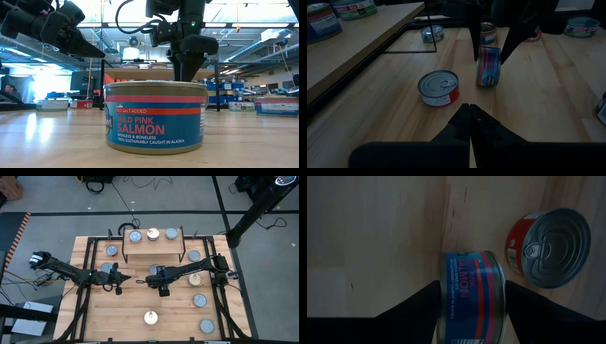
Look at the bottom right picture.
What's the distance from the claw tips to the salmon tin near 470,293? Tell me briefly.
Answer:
Right now, the salmon tin near 470,293 is 12 millimeters from the gripper tips.
